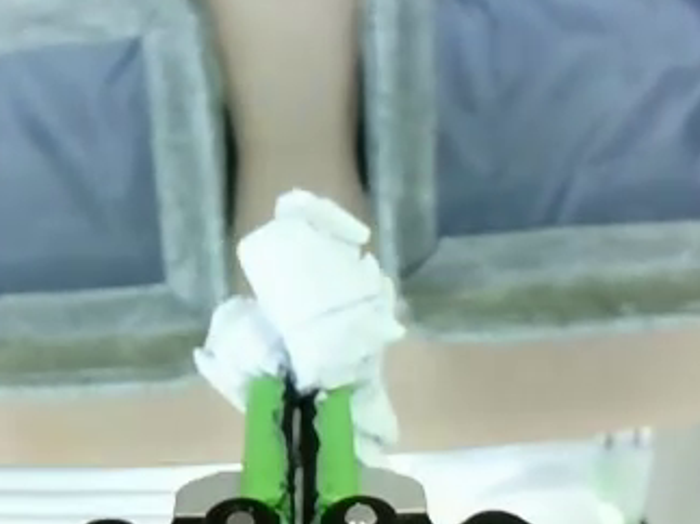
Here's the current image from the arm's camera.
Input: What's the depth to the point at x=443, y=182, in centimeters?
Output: around 47.7 centimeters
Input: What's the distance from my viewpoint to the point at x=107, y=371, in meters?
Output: around 0.442 meters
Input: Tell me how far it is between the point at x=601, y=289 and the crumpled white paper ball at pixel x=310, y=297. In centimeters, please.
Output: around 38.1 centimeters
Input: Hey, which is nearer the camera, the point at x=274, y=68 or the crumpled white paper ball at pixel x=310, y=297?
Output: the crumpled white paper ball at pixel x=310, y=297
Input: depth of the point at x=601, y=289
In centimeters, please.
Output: around 48.1 centimeters
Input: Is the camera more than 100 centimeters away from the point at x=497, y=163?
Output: no
